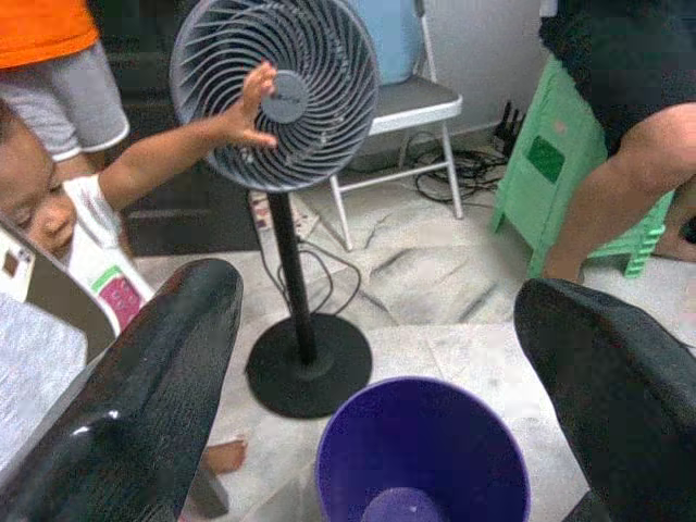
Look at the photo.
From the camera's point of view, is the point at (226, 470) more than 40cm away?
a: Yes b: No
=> a
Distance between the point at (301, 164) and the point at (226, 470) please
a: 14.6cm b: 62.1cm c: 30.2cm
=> b
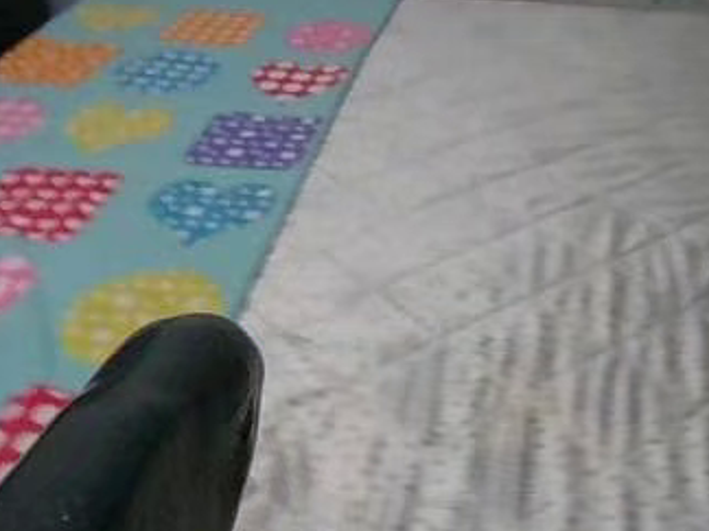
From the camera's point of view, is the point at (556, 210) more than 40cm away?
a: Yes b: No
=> a
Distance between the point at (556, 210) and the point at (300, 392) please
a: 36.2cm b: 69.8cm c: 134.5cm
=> a
